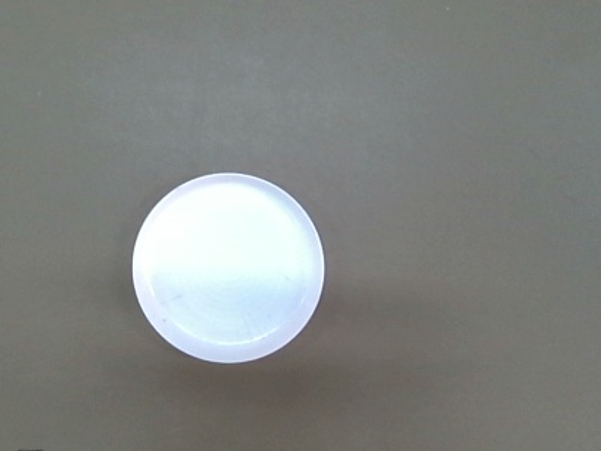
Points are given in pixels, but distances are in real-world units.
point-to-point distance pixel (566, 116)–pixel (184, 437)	0.498 m
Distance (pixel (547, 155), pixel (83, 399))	0.525 m
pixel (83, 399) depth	0.554 m
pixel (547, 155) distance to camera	0.578 m
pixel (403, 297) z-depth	0.574 m
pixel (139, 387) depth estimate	0.558 m
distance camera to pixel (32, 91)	0.532 m
